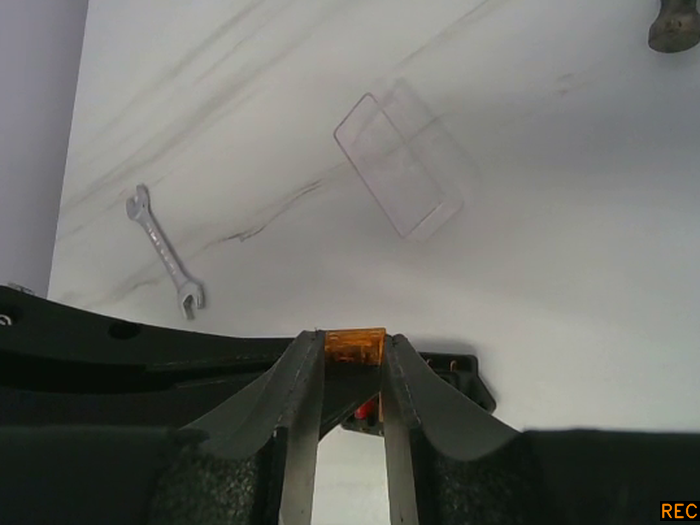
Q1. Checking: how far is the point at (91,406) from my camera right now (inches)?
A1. 5.6

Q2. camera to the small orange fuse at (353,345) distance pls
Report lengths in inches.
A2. 5.8

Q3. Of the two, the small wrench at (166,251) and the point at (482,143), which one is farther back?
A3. small wrench at (166,251)

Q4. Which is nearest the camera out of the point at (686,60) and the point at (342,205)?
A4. point at (686,60)

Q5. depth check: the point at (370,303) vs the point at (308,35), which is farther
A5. point at (308,35)

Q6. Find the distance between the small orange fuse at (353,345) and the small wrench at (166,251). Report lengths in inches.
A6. 15.3

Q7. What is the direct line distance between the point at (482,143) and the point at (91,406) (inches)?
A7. 9.2

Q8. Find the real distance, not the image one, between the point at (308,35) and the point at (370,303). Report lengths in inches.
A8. 8.2

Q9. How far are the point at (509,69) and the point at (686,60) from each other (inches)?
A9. 3.3

